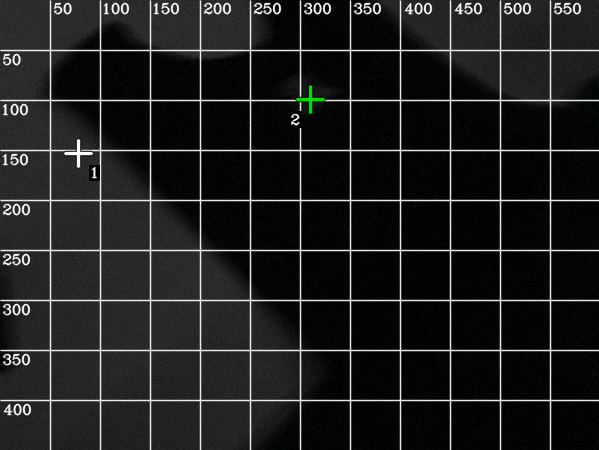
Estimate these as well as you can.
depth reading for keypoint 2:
305 mm.
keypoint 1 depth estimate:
241 mm.
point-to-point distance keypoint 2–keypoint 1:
124 mm.
